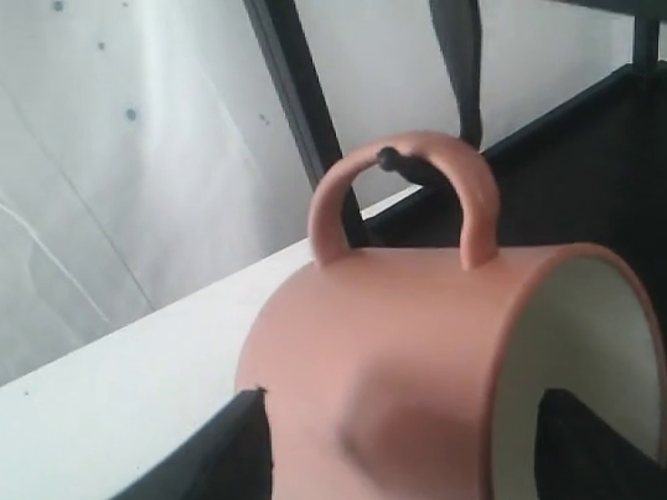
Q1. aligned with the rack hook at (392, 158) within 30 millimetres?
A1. no

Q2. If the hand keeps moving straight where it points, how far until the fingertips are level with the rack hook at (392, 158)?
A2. That'd be 0.028 metres.

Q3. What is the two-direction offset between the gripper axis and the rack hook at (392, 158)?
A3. Move 0.002 metres left and 0.049 metres up.

